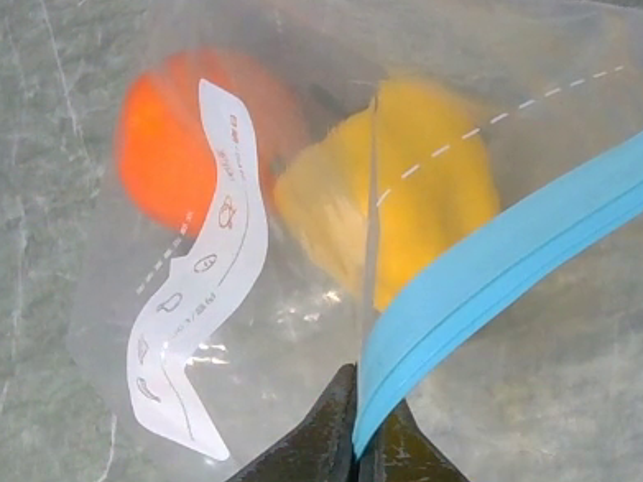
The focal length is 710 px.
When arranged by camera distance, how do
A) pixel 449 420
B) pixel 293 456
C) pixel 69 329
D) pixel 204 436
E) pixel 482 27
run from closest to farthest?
1. pixel 293 456
2. pixel 482 27
3. pixel 449 420
4. pixel 204 436
5. pixel 69 329

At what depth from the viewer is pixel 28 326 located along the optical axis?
1.292ft

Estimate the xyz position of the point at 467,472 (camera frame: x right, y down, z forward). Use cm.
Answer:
(6.9, 11.0, 32.4)

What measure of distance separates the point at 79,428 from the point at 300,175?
19.5 centimetres

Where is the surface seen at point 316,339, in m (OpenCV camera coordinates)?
(-0.002, 0.047, 0.334)

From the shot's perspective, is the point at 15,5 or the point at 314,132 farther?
the point at 15,5

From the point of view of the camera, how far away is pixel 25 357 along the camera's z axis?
1.304ft

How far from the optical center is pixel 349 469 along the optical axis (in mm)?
90

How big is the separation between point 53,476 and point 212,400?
117mm

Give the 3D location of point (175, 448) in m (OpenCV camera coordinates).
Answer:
(-0.076, 0.108, 0.372)

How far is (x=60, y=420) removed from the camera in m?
0.395

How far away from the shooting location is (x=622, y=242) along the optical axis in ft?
0.955

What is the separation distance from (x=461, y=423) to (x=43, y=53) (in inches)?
10.67

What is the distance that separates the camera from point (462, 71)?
0.991ft

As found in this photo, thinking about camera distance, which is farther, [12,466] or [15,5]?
[12,466]

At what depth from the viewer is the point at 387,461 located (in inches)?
3.59

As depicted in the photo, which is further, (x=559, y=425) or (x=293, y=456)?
(x=559, y=425)

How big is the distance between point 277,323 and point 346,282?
1.73 inches

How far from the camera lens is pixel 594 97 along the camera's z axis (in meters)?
0.286

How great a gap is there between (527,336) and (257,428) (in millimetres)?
140

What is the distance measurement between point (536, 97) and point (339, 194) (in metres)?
0.092

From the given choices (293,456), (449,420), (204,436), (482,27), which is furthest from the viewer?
(204,436)

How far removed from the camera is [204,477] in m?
0.369
